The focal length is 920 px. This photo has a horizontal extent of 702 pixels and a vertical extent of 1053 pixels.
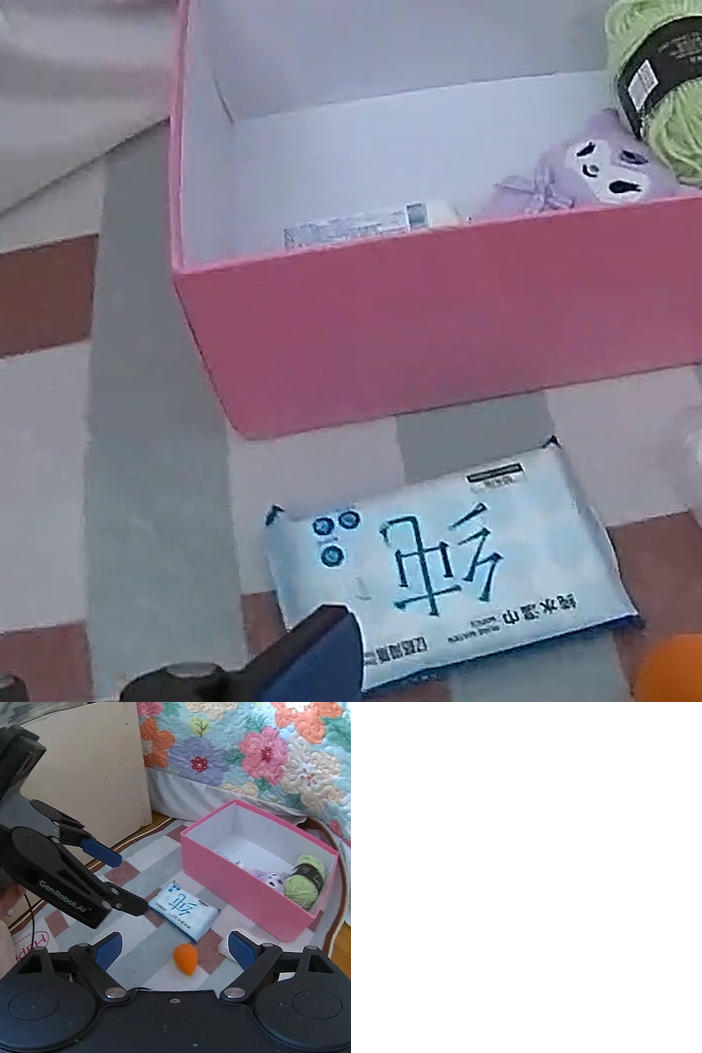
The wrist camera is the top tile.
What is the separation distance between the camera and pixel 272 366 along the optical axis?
1.117ft

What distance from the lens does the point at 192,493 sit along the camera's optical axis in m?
0.370

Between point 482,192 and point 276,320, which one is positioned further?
point 482,192

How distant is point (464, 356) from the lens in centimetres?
35.1

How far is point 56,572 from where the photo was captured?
0.354 meters

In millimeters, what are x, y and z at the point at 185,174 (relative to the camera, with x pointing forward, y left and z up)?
(343, 64, 66)

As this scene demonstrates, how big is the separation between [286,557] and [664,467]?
155 mm

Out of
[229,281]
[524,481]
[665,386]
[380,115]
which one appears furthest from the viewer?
[380,115]

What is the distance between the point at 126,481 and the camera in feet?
1.235

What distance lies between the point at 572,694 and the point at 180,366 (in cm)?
21.8

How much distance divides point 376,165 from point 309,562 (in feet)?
0.731

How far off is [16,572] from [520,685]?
0.207m

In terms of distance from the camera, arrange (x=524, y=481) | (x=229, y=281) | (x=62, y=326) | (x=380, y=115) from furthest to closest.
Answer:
(x=380, y=115), (x=62, y=326), (x=524, y=481), (x=229, y=281)

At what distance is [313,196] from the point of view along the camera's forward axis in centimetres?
45.8

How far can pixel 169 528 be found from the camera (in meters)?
0.361

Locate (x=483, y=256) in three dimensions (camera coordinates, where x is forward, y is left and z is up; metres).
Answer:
(0.305, -0.044, 0.032)

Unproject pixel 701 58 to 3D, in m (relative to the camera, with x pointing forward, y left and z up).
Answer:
(0.390, -0.156, 0.138)

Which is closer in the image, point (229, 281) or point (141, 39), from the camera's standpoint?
point (229, 281)

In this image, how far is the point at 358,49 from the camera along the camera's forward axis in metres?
0.466

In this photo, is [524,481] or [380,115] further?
[380,115]

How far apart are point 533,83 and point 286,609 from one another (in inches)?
12.49

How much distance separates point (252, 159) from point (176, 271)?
0.648 ft

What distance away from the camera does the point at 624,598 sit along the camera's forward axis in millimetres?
314
